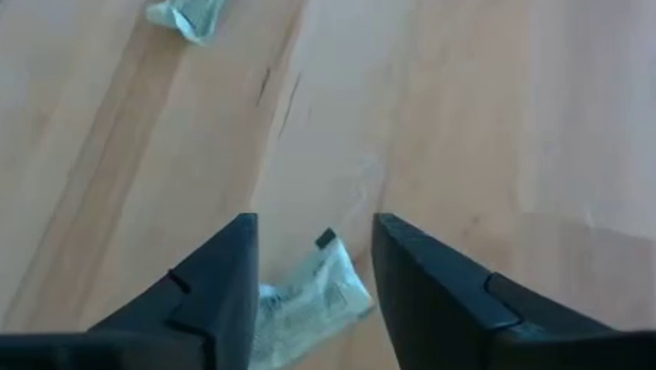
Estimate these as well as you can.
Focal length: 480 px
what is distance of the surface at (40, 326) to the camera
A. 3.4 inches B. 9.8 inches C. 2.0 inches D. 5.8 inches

D.

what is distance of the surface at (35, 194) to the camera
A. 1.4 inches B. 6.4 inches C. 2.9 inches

B.

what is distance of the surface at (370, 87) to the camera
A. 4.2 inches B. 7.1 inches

B.

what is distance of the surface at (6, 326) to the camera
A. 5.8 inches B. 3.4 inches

A.

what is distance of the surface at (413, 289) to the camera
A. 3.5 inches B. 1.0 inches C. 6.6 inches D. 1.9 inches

A.

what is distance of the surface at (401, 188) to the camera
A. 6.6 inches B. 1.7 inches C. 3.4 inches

A.

